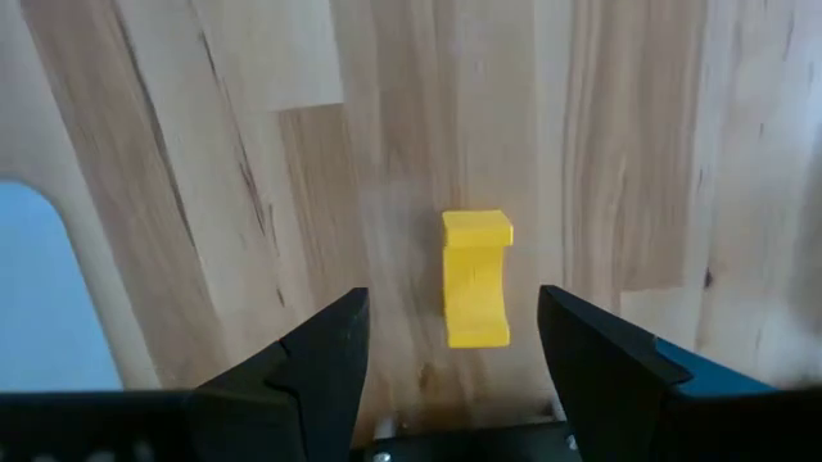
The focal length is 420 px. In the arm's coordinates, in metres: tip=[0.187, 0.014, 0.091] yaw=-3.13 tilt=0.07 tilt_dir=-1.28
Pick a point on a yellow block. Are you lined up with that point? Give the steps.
Yellow block: at (478, 230)
Spot straight below the gripper: (444, 211)
Gap right in the image ≈ 0.015 m
Gap up in the image ≈ -0.005 m
Image right, in the arm's axes = (cos(yaw), sin(yaw)) = (cos(-3.13), sin(-3.13)) = (-1.000, -0.012)
Image up, in the arm's axes = (-sin(yaw), cos(yaw)) = (0.012, -1.000)
Move = gap right · image right + gap up · image up = 0.015 · (-1.000, -0.012) + (-0.005) · (0.012, -1.000) = (-0.015, 0.005) m
New position = tip + move = (0.187, 0.014) + (-0.015, 0.005) = (0.172, 0.019) m
Distance to move = √((-0.015)² + 0.005²) = 0.016 m
Lined up (within 0.02 m)? 0.016 < 0.02, so yes
